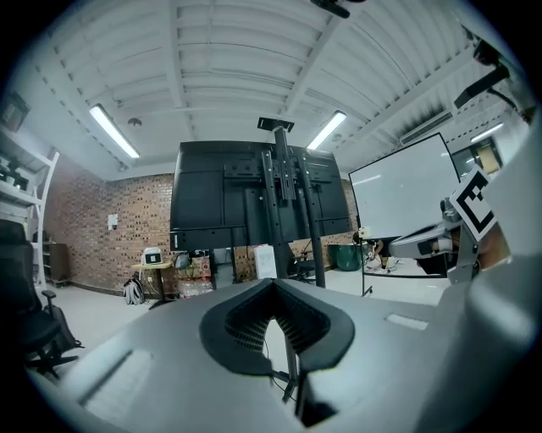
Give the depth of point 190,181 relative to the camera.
Around 639 mm
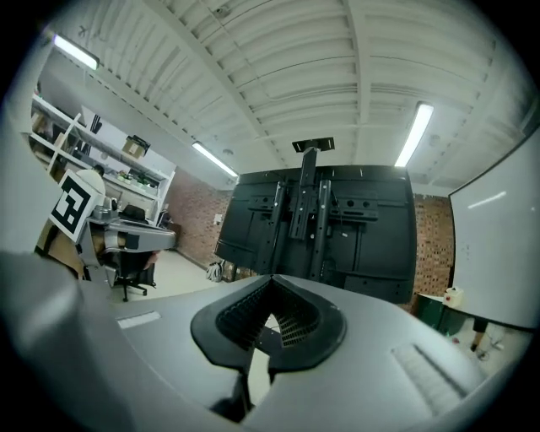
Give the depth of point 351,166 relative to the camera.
Around 644 mm
